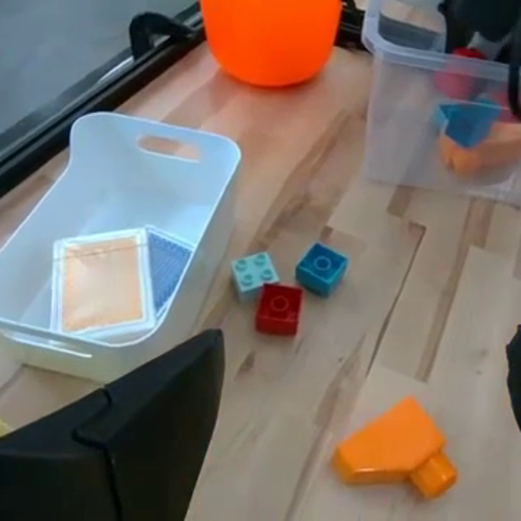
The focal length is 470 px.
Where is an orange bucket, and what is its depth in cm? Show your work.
Location: (269, 35)
Opposite edges: (209, 43), (333, 43)
Apparent span = 333 - 209 = 124 px
Physical span ~ 14.4 cm
Distance = focal length * physical span / apparent span = 470 * 14.4 / 124 = 54.6 cm
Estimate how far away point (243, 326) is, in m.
0.365
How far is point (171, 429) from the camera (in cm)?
7.7
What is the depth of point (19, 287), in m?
0.335
